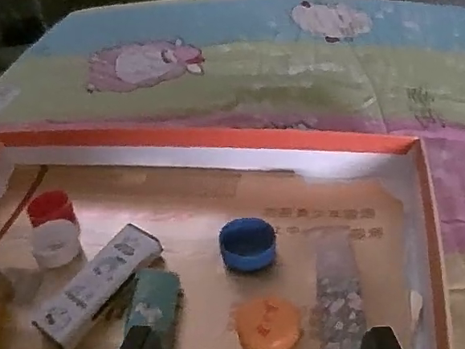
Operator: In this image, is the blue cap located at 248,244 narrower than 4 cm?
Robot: yes
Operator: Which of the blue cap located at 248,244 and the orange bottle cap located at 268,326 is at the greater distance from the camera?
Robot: the blue cap
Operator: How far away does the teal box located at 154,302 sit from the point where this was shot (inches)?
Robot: 9.2 in
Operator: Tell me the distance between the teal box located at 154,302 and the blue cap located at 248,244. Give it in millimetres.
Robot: 58 mm
